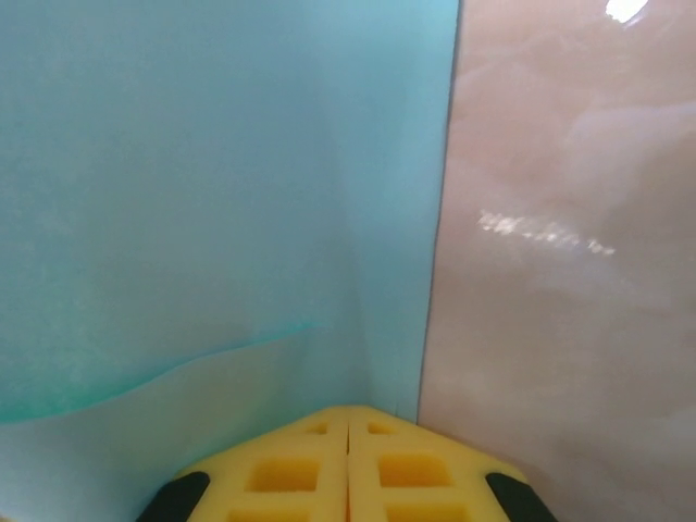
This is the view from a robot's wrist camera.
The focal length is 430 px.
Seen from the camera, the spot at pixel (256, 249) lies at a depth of 8.1 cm.
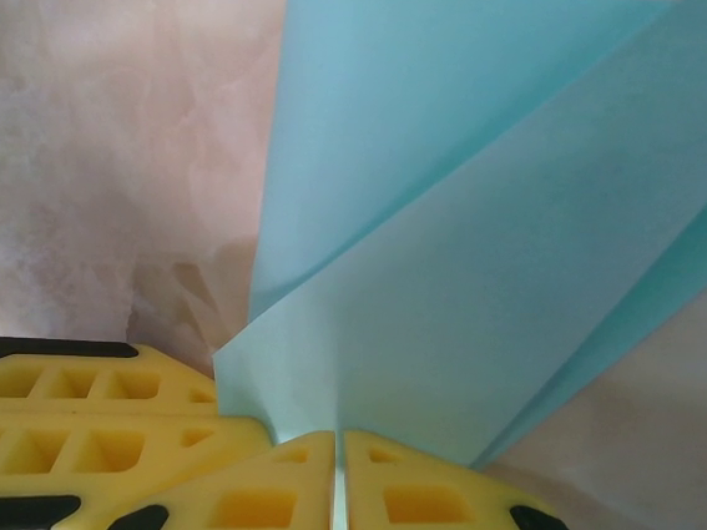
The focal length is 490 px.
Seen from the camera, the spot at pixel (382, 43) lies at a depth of 7.1 cm.
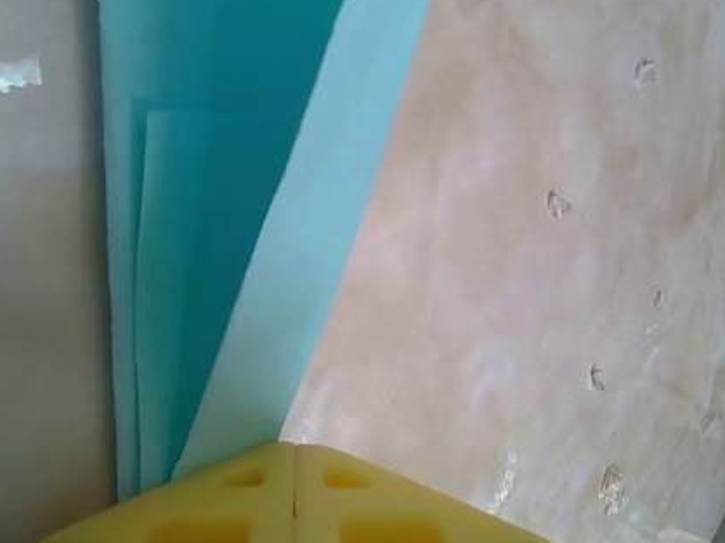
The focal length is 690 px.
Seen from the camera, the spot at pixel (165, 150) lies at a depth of 7.3 cm.
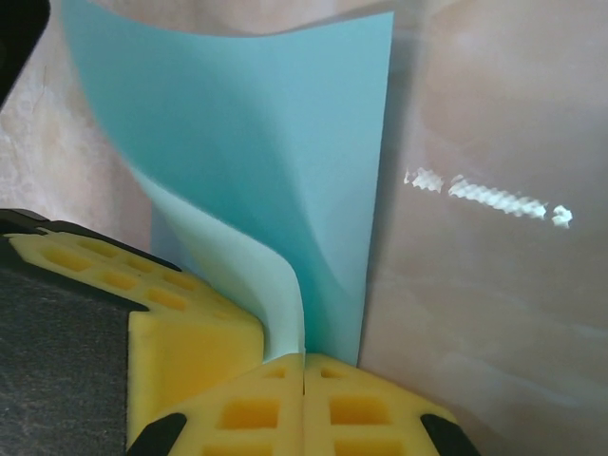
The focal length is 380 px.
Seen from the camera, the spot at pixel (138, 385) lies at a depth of 7.7 cm.
